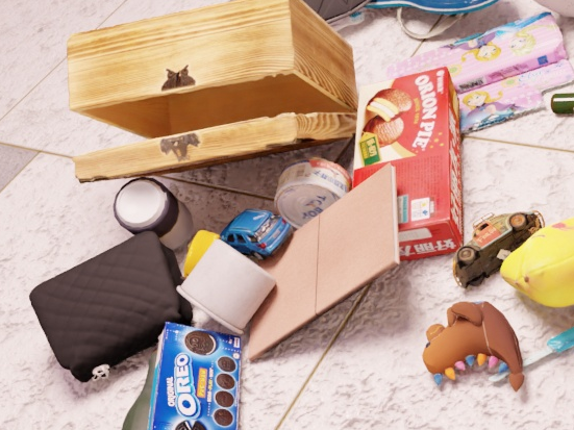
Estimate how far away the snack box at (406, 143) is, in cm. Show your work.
Edges: (406, 75), (411, 261)
Real size ≈ 21.2 cm
Apparent size = √((411 - 406)² + (261 - 75)²) = 186 px
Focal length ≈ 960 px
Distance = focal length · real size / apparent size = 960 · 21.2 / 186 = 109.4 cm
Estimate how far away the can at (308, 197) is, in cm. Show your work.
Edges: (277, 212), (340, 165)
Real size ≈ 8.9 cm
Apparent size = √((340 - 277)² + (212 - 165)²) = 79 px
Distance = focal length · real size / apparent size = 960 · 8.9 / 79 = 108.2 cm
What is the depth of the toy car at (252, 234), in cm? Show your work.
Edges: (236, 216), (278, 249)
Real size ≈ 6.1 cm
Apparent size = √((278 - 236)² + (249 - 216)²) = 53 px
Distance = focal length · real size / apparent size = 960 · 6.1 / 53 = 110.5 cm
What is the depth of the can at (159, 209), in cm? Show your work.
Edges: (120, 189), (191, 239)
Real size ≈ 10.2 cm
Apparent size = √((191 - 120)² + (239 - 189)²) = 87 px
Distance = focal length · real size / apparent size = 960 · 10.2 / 87 = 112.6 cm
